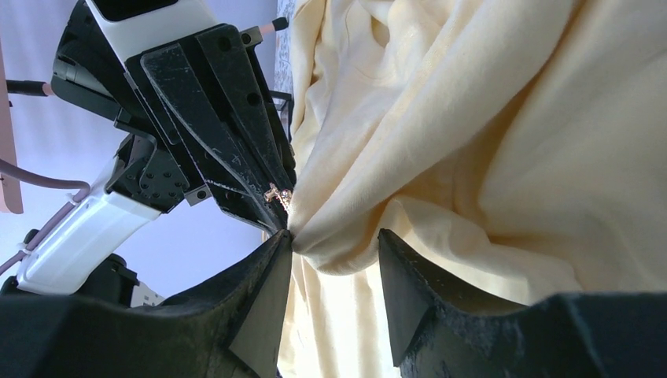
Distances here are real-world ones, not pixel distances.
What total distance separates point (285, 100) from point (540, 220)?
49.5cm

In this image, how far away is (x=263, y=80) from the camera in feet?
0.72

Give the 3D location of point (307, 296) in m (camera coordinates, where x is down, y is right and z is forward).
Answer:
(0.126, -0.035, 0.414)

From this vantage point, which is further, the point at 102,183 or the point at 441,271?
the point at 102,183

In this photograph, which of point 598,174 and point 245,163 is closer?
point 598,174

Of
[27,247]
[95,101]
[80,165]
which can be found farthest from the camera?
[80,165]

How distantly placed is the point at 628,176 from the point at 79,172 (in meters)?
0.91

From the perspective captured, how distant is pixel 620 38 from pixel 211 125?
0.17 meters

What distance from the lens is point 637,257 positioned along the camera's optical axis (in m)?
0.10

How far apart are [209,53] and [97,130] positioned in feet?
2.35

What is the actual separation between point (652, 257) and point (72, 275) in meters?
0.47

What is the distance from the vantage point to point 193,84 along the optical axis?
17.1 centimetres

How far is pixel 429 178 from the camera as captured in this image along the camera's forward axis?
0.15 metres

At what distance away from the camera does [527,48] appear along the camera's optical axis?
100 mm

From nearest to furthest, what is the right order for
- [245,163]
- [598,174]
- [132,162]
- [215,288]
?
[215,288] → [598,174] → [245,163] → [132,162]

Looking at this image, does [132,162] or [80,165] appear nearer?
[132,162]

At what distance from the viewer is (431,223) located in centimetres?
14.4

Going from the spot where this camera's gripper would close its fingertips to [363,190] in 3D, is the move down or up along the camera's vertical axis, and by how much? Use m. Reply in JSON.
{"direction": "up", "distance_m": 0.019}

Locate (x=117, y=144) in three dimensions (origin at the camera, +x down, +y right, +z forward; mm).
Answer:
(-107, -484, 744)

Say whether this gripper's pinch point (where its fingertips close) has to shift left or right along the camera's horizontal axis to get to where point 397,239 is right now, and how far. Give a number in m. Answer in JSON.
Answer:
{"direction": "right", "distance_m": 0.023}

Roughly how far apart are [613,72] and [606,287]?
0.07m

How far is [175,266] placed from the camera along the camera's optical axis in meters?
0.89

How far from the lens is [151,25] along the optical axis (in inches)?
6.46

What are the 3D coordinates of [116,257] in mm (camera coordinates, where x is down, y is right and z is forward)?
(88, -301, 461)

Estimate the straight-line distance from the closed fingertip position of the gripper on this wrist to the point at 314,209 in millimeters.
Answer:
14

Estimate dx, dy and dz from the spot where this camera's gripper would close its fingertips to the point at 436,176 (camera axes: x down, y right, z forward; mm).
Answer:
(-26, 46, 6)

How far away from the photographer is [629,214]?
0.342 ft
